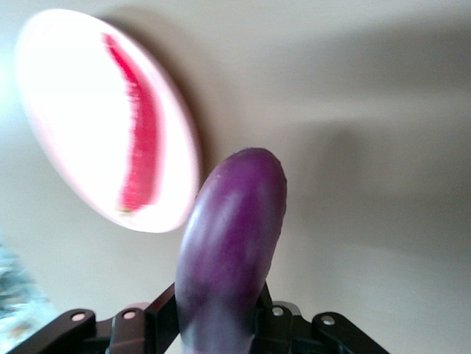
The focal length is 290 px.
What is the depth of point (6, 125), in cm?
39.8
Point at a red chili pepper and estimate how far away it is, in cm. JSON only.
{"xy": [137, 191], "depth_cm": 26.7}
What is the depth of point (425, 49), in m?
0.13
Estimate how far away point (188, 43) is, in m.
0.19
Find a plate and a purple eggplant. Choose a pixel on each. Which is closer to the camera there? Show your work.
Plate: pixel (110, 118), depth ~ 26.1 cm
Purple eggplant: pixel (232, 230), depth ~ 9.7 cm
Comparison: 9.7 < 26.1
Closer to the camera: purple eggplant
